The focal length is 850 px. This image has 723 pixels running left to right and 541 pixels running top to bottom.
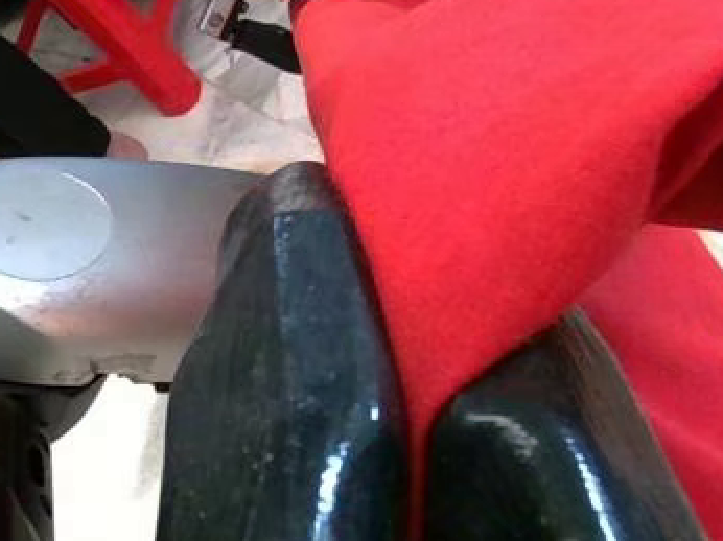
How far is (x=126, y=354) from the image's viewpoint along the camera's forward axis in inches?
12.14

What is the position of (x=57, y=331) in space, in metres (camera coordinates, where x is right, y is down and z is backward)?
(-0.107, 0.021, -0.289)

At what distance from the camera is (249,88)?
1196mm

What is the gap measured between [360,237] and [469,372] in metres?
0.014

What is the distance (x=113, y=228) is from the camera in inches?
12.09

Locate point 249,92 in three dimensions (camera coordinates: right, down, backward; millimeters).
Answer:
(-162, -256, -1193)

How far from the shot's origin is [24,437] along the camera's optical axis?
0.908ft

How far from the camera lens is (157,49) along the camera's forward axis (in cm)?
118.8

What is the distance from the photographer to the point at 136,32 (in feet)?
3.812

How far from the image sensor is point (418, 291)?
61 mm

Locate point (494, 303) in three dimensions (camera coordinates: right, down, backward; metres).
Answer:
(0.009, 0.002, -0.060)

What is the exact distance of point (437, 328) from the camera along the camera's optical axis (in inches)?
2.36

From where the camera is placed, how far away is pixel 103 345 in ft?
0.986
